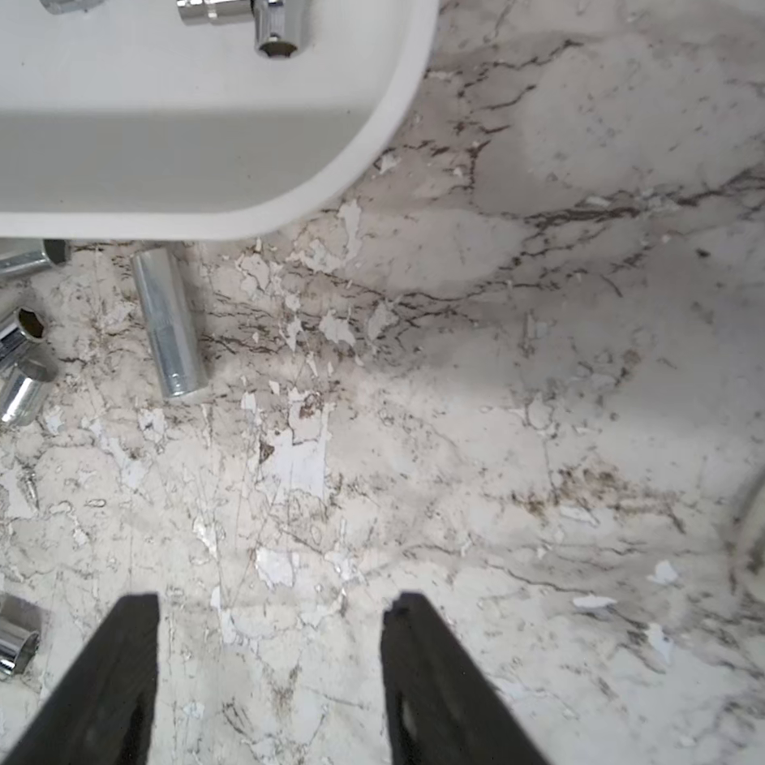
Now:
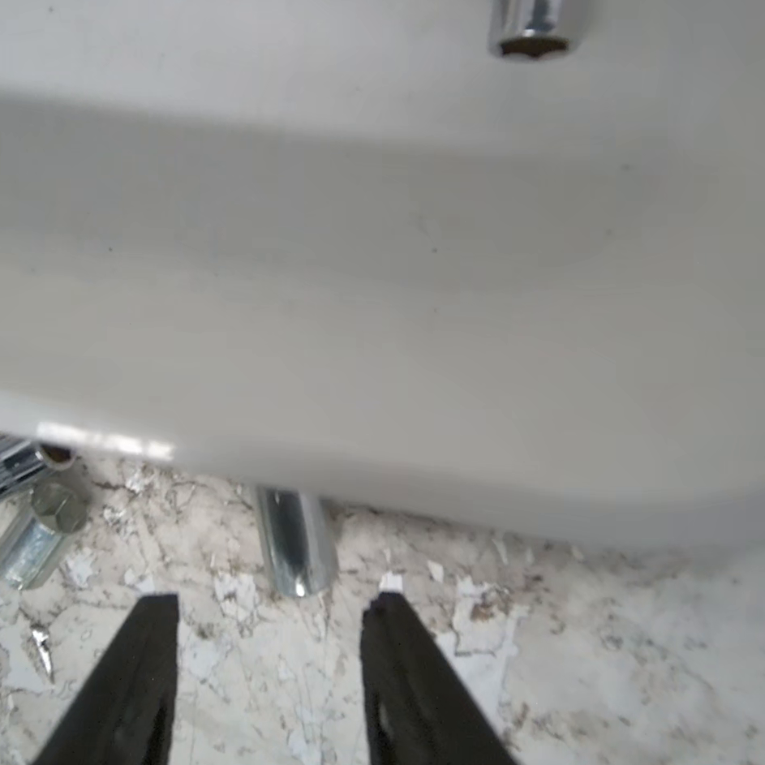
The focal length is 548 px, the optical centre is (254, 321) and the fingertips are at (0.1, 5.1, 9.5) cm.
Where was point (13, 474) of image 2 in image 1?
[7, 347]
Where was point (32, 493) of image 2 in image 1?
[18, 361]
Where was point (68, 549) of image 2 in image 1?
[45, 404]
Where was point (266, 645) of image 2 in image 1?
[174, 457]
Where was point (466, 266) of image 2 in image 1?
[262, 180]
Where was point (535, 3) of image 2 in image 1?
[271, 24]
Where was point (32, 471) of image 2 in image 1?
[19, 343]
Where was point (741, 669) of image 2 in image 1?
[469, 426]
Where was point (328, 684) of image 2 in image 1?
[215, 479]
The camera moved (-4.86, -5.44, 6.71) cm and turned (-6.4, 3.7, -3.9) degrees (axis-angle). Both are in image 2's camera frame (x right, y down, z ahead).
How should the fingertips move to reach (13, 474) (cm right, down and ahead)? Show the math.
Match in image 1: (7, 347)
Lens distortion: small
Without the rotation = (7, 347) rotated by (6.4, -3.7, 3.9) degrees = (-37, 267)
Shift in y = 267 − 474 = -207 px
Pixels from centre = 267 − 321 = -54 px
Depth = (focal length × move down − pixels from centre × move ahead) ÷ shift = (548 × (-5.44) − (-54) × 6.71) ÷ (-207) = (-2981.12 − (-362.34)) ÷ (-207) = -2618.78 ÷ (-207) = 12.7 cm
Right of the camera ≈ -5.6 cm
Down from the camera ≈ 3.3 cm
From the fingertips = (right, down, depth) − fingertips = (-5.6, 3.3, 12.7) − (0.1, 5.1, 9.5) = (-5.7, -1.8, 3.2) cm
If I closed now, would that point be between the fingertips? no
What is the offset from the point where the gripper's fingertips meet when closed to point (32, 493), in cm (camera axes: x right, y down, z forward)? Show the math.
Match in image 1: (18, 361)
Lens distortion: small
Without the rotation = (18, 361) rotated by (6.4, -3.7, 3.9) degrees = (-25, 282)
Shift in y = 282 − 493 = -211 px
Pixels from centre = 282 − 321 = -39 px
Depth = (focal length × move down − pixels from centre × move ahead) ÷ shift = (548 × (-5.44) − (-39) × 6.71) ÷ (-211) = (-2981.12 − (-261.69)) ÷ (-211) = -2719.43 ÷ (-211) = 12.9 cm
Right of the camera ≈ -5.2 cm
Down from the camera ≈ 3.8 cm
From the fingertips = (right, down, depth) − fingertips = (-5.2, 3.8, 12.9) − (0.1, 5.1, 9.5) = (-5.3, -1.3, 3.4) cm
If I closed now, would that point be between the fingertips? no
